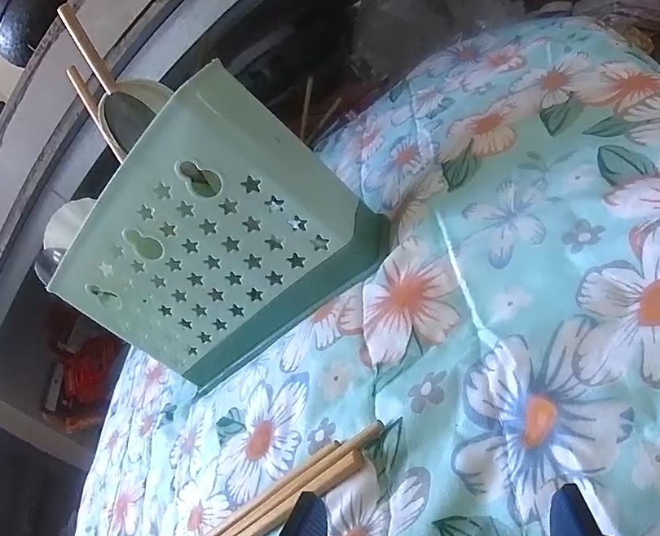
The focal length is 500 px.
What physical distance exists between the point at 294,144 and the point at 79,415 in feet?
2.880

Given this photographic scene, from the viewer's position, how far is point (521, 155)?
0.803ft

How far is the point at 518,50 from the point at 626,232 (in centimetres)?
22.8

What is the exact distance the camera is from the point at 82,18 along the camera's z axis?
0.352 meters

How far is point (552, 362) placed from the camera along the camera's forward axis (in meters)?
0.158

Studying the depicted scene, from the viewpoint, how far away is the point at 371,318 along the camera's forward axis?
235 millimetres

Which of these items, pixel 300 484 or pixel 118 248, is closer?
pixel 300 484

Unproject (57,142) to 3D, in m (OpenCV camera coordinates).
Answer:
(-0.269, -0.134, 0.430)

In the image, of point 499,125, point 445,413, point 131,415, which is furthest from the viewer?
point 131,415

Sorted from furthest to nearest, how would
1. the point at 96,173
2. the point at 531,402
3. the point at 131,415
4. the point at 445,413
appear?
1. the point at 96,173
2. the point at 131,415
3. the point at 445,413
4. the point at 531,402

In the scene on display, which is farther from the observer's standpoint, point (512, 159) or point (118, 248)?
point (118, 248)

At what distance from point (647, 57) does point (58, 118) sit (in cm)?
47.9

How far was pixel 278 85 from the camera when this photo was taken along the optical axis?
806 mm

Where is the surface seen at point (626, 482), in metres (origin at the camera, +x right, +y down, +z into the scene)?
(0.084, 0.059, 0.115)

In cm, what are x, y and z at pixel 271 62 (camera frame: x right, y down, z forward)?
(-10.7, -34.0, 77.8)

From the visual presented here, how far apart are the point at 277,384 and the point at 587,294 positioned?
15.9 centimetres

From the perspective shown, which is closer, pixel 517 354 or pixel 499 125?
pixel 517 354

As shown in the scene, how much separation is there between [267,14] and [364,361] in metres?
0.748

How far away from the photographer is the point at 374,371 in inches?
8.46

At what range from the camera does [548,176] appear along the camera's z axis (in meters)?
0.223

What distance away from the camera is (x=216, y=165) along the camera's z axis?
0.243 meters

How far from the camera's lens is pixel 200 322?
31.4cm

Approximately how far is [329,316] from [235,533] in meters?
0.118
